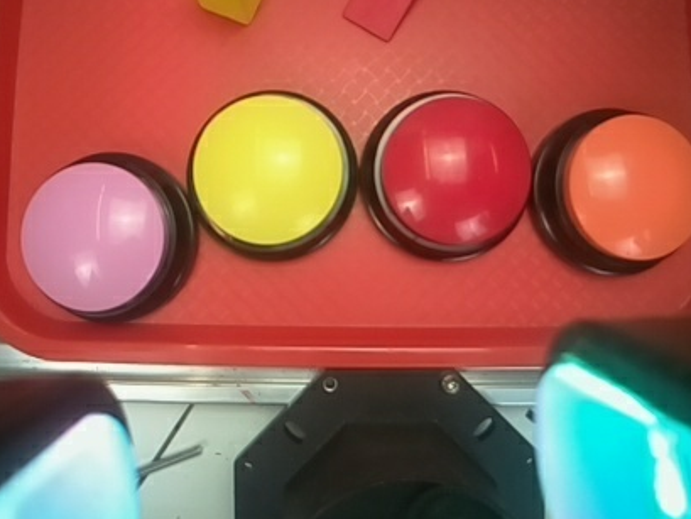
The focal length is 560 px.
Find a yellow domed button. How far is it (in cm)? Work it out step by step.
Pixel: (271, 171)
Edges: (213, 116), (329, 232)
Apparent size = √((329 − 213)² + (232 − 116)²) = 164 px
Real size ≈ 7.8 cm
Depth = focal length × real size ÷ apparent size = 560 × 7.8 ÷ 164 = 26.6 cm
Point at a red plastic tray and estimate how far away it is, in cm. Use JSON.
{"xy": [17, 51], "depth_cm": 29.7}
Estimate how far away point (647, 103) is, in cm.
30.4
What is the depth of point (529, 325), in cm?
29.1
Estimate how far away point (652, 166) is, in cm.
26.1
